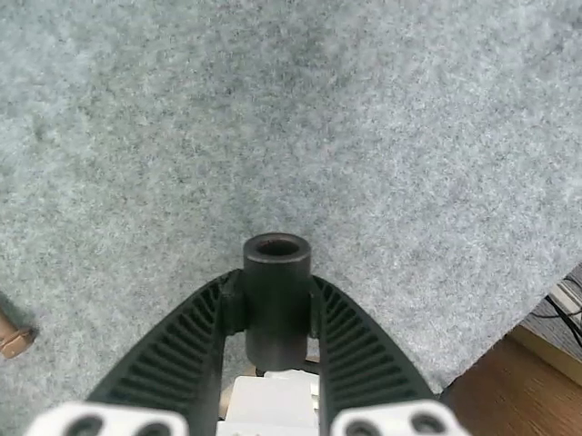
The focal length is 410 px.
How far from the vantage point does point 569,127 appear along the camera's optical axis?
23.3 centimetres

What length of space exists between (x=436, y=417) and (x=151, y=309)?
201 millimetres

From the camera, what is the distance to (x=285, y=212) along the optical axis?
236 millimetres

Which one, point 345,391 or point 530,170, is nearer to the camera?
point 345,391

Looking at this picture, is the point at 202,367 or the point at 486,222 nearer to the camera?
the point at 202,367

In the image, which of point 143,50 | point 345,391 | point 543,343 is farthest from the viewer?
point 543,343

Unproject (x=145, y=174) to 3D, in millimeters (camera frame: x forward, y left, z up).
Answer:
(233, 87, 25)

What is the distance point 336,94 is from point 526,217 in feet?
0.428

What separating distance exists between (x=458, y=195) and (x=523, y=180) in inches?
1.48

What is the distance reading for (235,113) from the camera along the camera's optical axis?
230 millimetres

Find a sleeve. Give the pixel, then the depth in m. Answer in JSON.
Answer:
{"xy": [277, 272], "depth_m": 0.118}

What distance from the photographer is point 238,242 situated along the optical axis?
237 millimetres

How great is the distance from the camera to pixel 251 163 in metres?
0.233

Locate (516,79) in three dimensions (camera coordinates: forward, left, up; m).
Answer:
(0.231, -0.121, 0.078)

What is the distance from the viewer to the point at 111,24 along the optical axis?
224 millimetres

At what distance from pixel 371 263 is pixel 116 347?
0.518 feet

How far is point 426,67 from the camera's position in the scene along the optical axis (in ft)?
0.754

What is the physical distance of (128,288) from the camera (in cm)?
24.0
